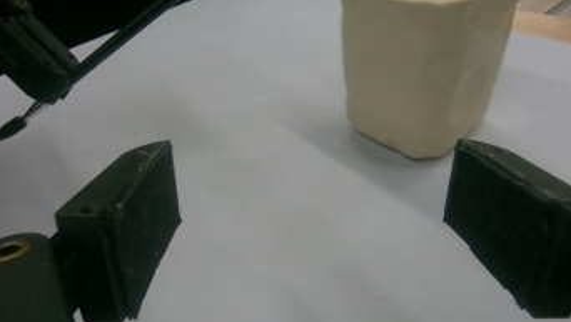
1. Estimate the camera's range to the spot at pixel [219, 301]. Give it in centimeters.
about 19.1 cm
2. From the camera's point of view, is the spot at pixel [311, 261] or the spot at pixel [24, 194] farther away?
the spot at pixel [24, 194]
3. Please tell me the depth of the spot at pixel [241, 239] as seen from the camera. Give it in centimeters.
about 21.9 cm
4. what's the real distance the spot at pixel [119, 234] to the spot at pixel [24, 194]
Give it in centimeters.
about 27.9 cm
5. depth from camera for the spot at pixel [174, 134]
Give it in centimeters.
about 31.5 cm
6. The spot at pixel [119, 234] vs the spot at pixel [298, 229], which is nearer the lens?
the spot at pixel [119, 234]
